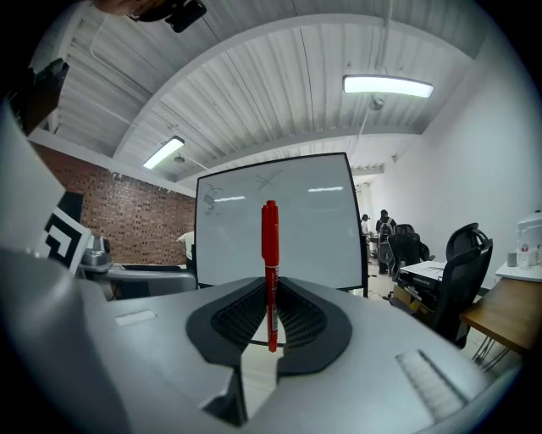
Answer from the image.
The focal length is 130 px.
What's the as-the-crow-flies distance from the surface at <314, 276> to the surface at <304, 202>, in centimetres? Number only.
45.0
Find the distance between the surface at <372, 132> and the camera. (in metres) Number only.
1.608
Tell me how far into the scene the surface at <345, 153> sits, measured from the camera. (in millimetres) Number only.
750
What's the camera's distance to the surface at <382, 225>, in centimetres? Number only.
222.9
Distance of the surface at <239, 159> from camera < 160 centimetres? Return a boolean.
false
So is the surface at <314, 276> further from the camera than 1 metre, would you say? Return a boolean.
false
